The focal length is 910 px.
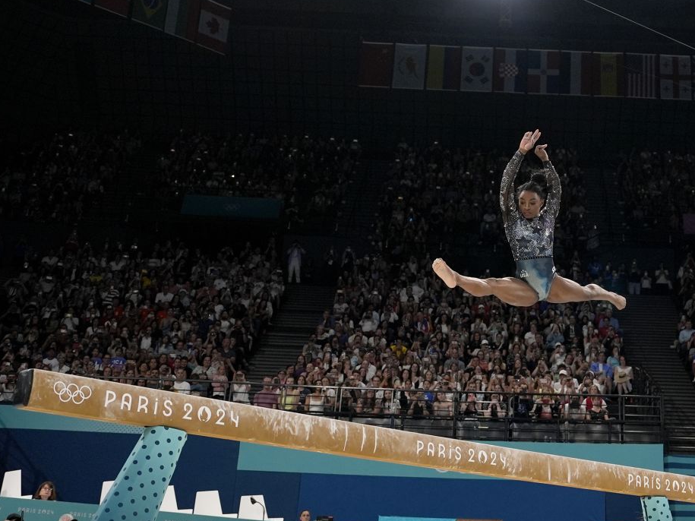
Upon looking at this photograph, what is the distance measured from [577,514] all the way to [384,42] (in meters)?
14.5

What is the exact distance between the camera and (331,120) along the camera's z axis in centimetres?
3028

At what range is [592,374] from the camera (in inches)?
663

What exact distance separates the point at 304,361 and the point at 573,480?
12.1 meters

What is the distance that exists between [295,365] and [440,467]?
1227cm

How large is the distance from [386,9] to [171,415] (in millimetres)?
24294

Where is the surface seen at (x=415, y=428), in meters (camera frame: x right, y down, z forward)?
(1.20, 2.96, 15.89)

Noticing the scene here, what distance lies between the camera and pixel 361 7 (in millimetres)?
27710

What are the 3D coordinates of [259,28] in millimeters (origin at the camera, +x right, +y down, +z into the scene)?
(-2718, -7217, 28367)

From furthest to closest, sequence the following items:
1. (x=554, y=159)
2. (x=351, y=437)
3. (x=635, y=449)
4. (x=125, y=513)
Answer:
(x=554, y=159), (x=635, y=449), (x=351, y=437), (x=125, y=513)

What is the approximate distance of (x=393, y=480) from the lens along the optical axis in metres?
16.0

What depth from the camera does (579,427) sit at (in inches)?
625

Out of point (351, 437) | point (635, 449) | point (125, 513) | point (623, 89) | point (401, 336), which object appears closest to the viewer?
point (125, 513)

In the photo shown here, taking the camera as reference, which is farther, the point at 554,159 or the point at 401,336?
the point at 554,159

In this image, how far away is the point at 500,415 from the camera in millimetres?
15976

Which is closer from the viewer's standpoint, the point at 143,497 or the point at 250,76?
the point at 143,497

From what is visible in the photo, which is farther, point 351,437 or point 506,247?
point 506,247

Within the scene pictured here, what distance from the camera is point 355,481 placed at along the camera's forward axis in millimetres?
16025

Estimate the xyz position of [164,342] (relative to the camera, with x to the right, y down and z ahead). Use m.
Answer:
(-3.87, 1.75, 19.55)

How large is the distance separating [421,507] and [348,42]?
55.5 ft

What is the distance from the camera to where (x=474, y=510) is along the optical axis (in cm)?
1589

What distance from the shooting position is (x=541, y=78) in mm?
24543

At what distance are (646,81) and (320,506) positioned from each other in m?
14.9
